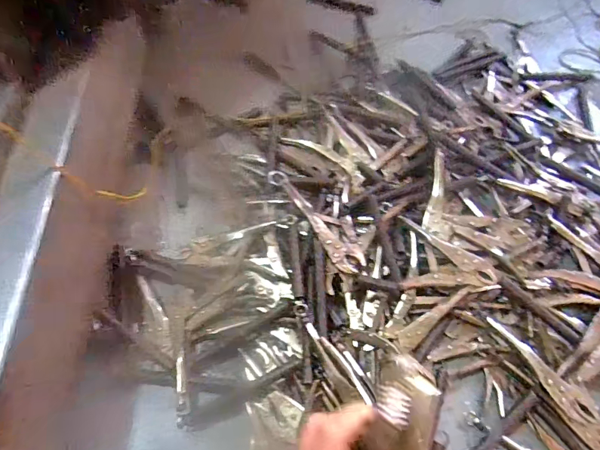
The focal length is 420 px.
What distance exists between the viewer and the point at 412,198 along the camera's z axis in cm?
81.0

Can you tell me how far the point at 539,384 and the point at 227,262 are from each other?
566mm

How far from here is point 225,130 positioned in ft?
3.217

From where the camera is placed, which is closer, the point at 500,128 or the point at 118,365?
the point at 118,365

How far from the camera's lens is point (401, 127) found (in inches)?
37.12

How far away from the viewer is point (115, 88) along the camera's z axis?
0.895m

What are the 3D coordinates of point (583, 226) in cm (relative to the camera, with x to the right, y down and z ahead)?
(54.5, 0.2, 78.6)

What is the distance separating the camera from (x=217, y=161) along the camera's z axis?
940 mm

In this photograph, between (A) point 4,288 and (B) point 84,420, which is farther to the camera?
(B) point 84,420

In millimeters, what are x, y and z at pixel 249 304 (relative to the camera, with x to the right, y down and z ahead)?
(-90, 143, 765)

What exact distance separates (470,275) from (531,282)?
131 millimetres

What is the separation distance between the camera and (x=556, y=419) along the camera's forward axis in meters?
0.646

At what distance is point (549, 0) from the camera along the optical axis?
1.170 meters

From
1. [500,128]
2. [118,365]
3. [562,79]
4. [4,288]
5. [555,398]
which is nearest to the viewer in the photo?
[4,288]

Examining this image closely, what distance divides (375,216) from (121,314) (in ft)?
1.643

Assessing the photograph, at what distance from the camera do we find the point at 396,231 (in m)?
0.788

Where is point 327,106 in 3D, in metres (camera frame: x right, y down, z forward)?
(0.062, -0.268, 0.949)

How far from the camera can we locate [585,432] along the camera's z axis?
0.632 m

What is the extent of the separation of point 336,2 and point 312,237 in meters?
0.843

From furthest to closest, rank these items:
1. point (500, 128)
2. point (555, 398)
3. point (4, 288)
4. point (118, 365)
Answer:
point (500, 128) > point (118, 365) > point (555, 398) > point (4, 288)

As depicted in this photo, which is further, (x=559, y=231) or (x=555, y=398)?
(x=559, y=231)

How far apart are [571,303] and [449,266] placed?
22.2 cm

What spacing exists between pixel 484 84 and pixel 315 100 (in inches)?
16.56
